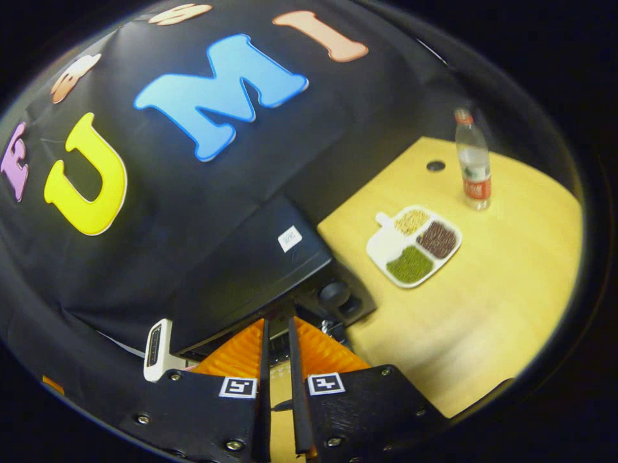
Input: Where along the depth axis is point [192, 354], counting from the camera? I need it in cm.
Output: 25.5
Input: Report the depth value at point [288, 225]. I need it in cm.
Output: 31.7
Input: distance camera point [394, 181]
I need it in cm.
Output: 54.0
